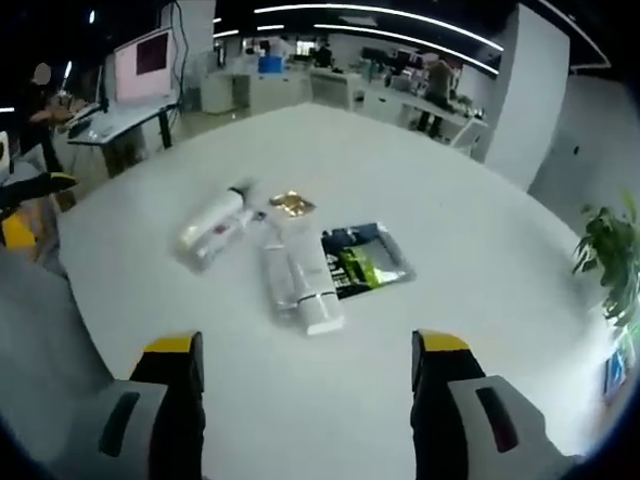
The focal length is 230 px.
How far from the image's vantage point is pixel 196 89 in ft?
9.678

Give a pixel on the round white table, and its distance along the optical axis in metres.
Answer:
[472,287], 0.310 metres

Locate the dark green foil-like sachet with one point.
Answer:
(358, 260)

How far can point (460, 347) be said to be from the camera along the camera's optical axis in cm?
8.1

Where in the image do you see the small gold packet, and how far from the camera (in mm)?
(291,202), 399 mm

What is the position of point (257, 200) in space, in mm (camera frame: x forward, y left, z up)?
(394, 111, 69)

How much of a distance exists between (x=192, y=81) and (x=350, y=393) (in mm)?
4559

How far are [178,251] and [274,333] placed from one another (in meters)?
0.186

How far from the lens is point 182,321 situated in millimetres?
219

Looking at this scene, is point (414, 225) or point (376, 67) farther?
point (376, 67)

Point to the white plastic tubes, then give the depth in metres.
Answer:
(298,282), 0.249 metres

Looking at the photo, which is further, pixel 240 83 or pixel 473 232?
pixel 240 83

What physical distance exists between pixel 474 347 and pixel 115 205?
0.683 m

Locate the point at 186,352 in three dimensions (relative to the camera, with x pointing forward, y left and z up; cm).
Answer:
(7.3, 5.3, -4.6)

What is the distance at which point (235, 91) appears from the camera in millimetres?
2955

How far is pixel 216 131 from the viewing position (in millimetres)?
643

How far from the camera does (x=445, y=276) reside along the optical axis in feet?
1.053

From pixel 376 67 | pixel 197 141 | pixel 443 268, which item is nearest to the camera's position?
pixel 443 268

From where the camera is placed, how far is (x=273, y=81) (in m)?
2.244

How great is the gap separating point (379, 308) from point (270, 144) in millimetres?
509

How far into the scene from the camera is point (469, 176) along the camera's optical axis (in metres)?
0.660
